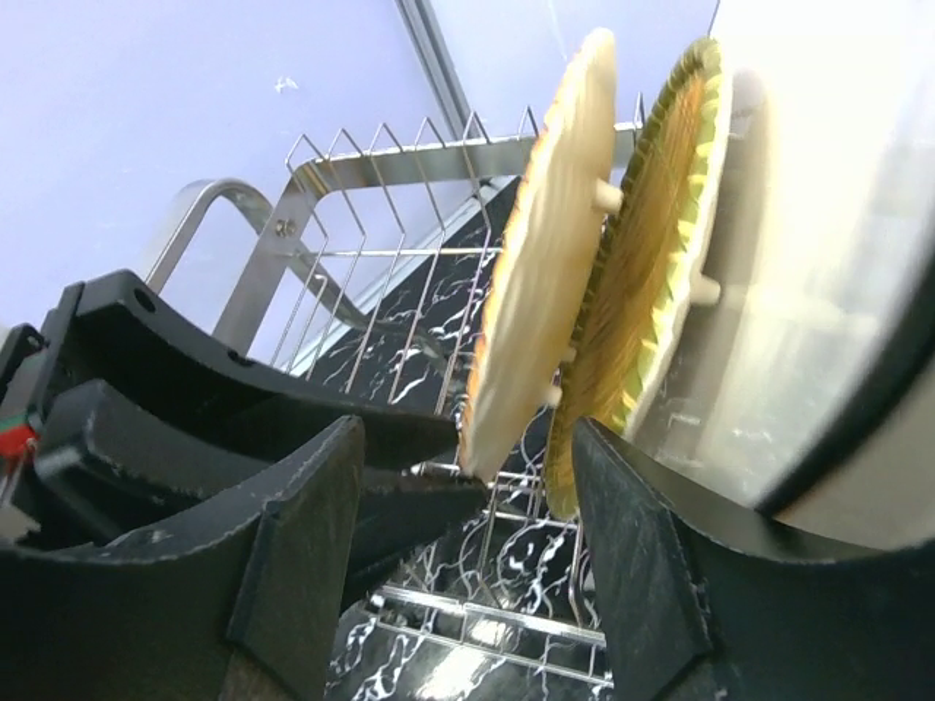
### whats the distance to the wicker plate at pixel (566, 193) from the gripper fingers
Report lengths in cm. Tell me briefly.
Straight-line range from the fingertips to the wicker plate at pixel (566, 193): 6.6 centimetres.

